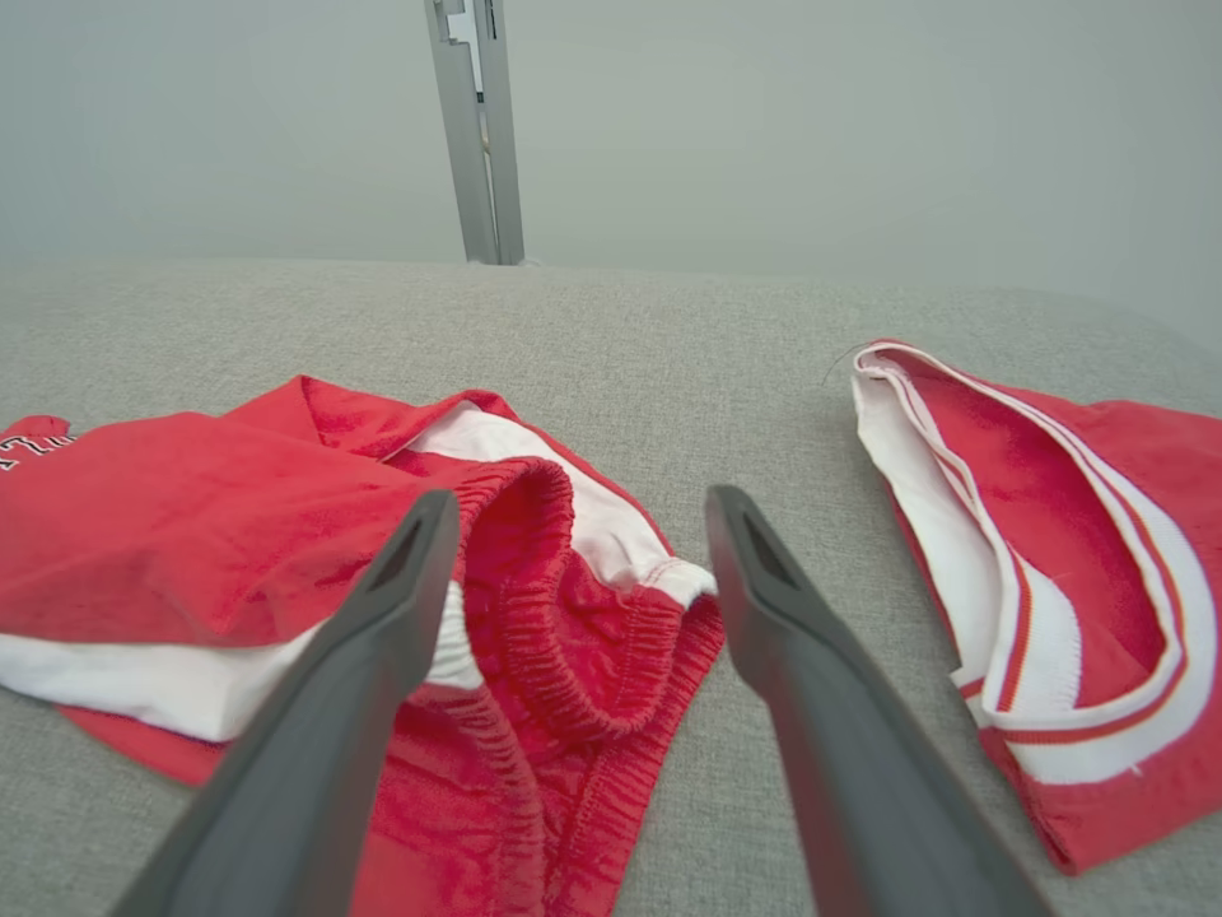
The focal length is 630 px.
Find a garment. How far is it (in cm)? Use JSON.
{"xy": [115, 564], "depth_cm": 17.7}
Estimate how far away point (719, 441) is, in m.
0.270
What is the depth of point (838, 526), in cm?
23.1
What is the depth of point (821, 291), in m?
0.395
